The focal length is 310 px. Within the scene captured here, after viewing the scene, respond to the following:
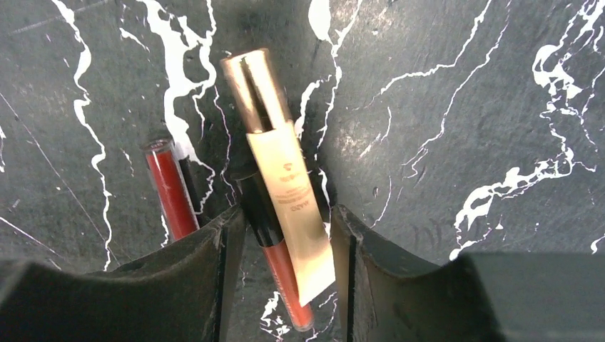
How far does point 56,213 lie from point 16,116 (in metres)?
0.047

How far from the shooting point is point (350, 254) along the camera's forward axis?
0.096 metres

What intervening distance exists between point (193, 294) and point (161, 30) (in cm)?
9.6

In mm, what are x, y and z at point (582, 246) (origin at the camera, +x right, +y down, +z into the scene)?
(167, 43, 183)

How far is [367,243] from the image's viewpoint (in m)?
0.093

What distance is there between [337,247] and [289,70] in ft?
0.246

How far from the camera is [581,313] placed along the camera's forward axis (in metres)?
0.030

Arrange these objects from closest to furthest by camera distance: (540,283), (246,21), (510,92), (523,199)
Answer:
1. (540,283)
2. (246,21)
3. (510,92)
4. (523,199)

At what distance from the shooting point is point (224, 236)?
0.107m

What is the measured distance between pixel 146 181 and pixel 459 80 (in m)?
0.146

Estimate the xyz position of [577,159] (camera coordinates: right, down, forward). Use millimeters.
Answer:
(139, -7, 155)

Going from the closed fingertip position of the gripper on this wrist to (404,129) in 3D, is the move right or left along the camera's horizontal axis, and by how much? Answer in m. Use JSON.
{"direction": "right", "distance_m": 0.054}

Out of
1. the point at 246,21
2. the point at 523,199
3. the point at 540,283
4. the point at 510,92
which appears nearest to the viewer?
the point at 540,283

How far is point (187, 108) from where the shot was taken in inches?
5.06

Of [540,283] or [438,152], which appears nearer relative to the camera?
[540,283]

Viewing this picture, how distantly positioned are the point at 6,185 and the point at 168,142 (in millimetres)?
77

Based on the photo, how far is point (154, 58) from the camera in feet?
0.391

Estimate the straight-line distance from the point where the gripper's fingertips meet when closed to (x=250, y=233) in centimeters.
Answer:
2.5

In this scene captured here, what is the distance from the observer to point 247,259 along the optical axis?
0.166 metres

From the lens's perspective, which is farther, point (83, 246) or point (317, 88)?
point (83, 246)

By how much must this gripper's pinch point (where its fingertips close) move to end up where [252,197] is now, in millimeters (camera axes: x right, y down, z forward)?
(-14, -7, -15)

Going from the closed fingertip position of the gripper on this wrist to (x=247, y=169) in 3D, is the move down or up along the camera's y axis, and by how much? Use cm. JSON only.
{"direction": "up", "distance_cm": 2.0}

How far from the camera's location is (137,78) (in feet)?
0.399

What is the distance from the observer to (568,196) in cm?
16.5

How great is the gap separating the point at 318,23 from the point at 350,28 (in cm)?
1.3

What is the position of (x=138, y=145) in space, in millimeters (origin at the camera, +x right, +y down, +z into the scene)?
(-72, -12, 134)

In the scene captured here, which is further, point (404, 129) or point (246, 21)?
point (404, 129)
